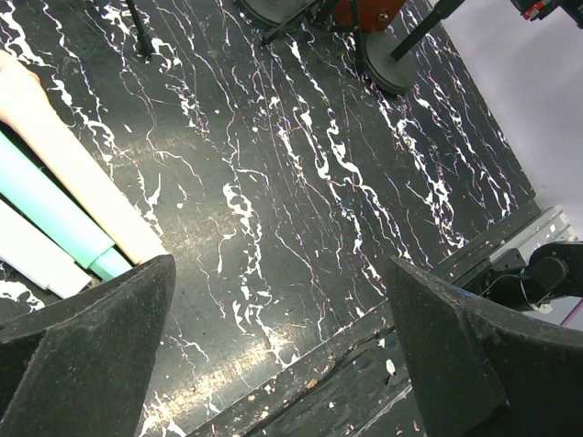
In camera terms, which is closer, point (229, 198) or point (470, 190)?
point (229, 198)

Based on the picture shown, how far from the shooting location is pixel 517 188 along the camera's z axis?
0.658m

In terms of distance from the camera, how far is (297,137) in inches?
18.14

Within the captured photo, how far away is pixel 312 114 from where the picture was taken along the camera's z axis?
1.591 ft

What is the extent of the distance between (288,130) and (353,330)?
256 mm

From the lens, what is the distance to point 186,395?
317mm

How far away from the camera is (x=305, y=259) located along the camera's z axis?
1.358 feet

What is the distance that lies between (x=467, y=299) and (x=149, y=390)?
0.974ft

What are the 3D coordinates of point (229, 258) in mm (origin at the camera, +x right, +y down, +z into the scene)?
(-64, 42, 374)

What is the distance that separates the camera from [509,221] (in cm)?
62.0

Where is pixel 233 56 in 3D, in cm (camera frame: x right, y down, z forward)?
(-7.3, -20.5, 45.4)

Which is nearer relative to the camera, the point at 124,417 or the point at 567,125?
the point at 124,417

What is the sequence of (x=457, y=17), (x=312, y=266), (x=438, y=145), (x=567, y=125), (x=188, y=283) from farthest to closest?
(x=457, y=17)
(x=567, y=125)
(x=438, y=145)
(x=312, y=266)
(x=188, y=283)

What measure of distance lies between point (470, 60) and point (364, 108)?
330 millimetres

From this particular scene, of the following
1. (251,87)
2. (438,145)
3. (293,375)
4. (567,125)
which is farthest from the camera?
(567,125)

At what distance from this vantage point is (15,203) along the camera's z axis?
0.281m

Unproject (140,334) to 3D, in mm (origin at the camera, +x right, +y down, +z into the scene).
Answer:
(-49, 37, 113)

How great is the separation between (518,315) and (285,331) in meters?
0.310

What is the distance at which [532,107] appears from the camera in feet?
2.181

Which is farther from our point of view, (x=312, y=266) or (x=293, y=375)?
(x=312, y=266)

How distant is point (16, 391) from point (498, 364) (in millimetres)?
91

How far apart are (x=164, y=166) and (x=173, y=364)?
0.638 feet

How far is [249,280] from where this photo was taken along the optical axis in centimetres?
37.6
